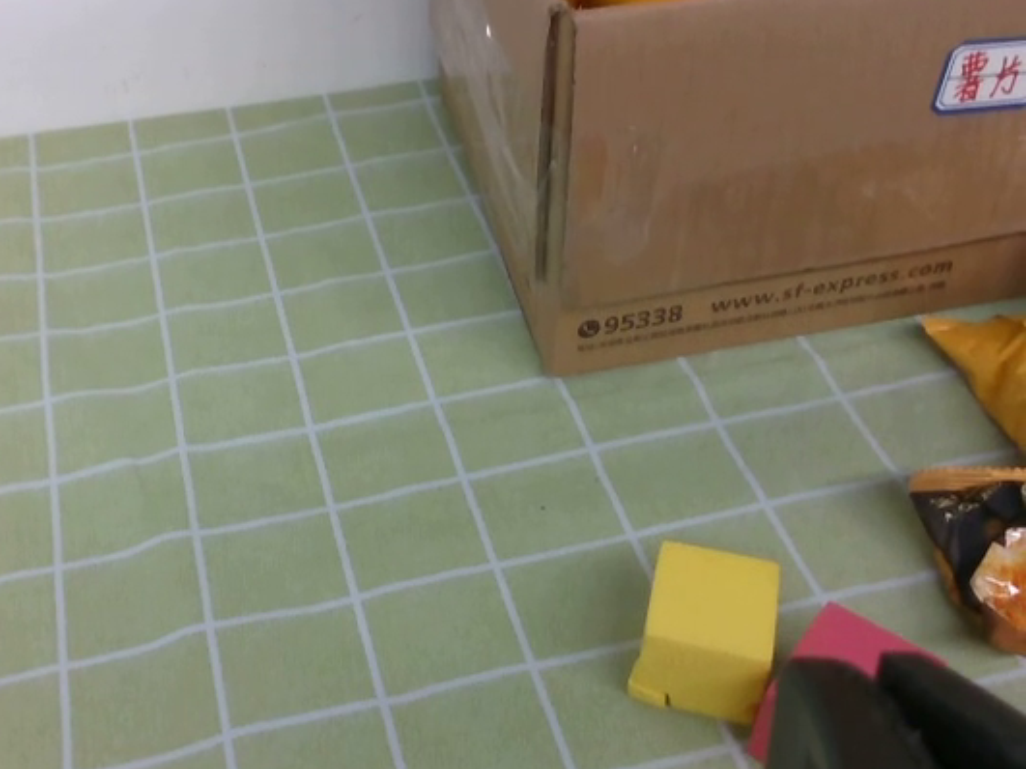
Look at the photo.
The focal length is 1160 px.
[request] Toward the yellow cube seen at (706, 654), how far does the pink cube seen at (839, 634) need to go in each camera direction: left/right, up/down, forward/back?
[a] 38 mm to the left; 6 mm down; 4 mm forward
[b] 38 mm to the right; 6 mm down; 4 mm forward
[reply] [a]
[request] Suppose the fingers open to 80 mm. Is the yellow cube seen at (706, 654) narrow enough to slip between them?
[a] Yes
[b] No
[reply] [a]
